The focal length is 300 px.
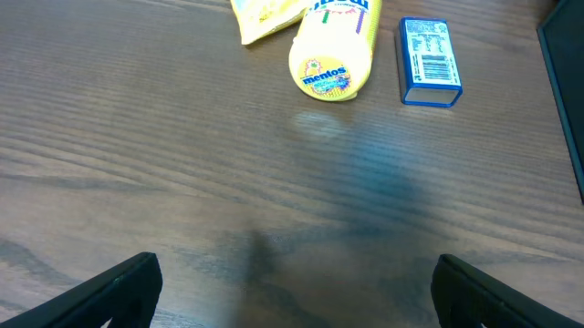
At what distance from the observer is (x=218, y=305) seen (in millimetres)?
162

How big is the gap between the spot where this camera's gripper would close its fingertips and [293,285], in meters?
0.080

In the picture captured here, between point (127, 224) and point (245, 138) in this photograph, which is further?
point (245, 138)

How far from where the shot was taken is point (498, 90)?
0.775 feet

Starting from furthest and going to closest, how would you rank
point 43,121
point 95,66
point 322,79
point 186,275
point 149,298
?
point 95,66, point 43,121, point 322,79, point 186,275, point 149,298

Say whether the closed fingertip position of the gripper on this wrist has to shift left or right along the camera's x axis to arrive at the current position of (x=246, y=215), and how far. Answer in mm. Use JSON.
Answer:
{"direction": "left", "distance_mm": 29}

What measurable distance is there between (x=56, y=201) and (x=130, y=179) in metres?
0.047

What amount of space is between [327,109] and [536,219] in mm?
154

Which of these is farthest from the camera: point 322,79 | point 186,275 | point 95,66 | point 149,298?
point 95,66

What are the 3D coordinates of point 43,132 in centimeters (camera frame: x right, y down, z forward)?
(-18.4, -2.3, 21.4)

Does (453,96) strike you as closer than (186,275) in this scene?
No

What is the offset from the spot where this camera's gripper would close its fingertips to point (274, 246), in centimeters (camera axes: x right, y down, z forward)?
(-1.1, 1.5, 8.2)

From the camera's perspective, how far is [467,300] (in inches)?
3.02

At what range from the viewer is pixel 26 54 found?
252 mm

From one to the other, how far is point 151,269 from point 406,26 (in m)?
0.245

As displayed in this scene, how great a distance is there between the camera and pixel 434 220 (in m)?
0.185

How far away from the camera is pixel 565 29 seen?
235 mm

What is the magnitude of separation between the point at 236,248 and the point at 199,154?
0.236 feet

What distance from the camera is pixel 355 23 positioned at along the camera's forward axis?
0.189 m

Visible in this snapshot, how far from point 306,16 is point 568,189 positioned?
0.694 ft

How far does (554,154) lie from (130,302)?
26.7 cm

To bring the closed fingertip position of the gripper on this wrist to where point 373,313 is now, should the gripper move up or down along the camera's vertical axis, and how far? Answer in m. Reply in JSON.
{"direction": "down", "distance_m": 0.048}

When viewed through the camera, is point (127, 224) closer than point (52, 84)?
Yes

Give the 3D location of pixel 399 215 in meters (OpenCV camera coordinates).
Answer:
(0.066, 0.032, 0.187)

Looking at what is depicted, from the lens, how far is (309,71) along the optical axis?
0.195 meters

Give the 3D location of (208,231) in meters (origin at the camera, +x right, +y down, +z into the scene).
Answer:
(-0.053, 0.041, 0.181)

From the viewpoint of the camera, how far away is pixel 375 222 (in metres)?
0.184
